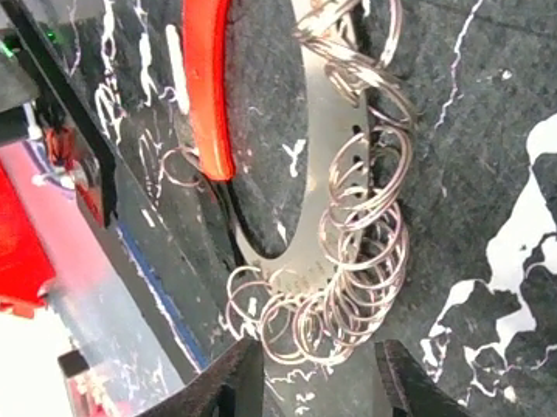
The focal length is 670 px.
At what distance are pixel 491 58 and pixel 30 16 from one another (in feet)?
1.17

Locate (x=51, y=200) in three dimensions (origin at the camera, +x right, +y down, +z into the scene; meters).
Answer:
(-0.184, -0.005, 0.577)

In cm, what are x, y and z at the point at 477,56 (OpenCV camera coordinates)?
(3.8, -2.9, 12.8)

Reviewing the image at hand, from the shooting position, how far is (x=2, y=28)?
0.44 metres

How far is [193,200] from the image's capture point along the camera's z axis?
0.29 meters

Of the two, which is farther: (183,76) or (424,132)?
(183,76)

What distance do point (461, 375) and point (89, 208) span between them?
0.32 metres

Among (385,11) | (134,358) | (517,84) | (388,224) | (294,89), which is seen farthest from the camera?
(134,358)

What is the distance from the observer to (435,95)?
0.14m

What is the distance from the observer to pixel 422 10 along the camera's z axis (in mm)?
136

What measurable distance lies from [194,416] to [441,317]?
0.290ft

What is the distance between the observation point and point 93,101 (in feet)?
1.18

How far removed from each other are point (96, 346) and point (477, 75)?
2.052ft

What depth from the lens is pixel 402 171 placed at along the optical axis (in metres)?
0.16

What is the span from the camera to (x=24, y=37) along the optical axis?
0.42 m

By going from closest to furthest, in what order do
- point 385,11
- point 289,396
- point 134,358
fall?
point 385,11 → point 289,396 → point 134,358

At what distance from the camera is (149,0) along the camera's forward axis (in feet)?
0.83

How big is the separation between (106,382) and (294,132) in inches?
24.19

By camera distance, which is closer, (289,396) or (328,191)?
(328,191)

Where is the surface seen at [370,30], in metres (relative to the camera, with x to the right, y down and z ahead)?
(0.021, -0.040, 0.153)

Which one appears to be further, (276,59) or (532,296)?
(276,59)

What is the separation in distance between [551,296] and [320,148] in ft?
0.24

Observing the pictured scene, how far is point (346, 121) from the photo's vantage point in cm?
16.6
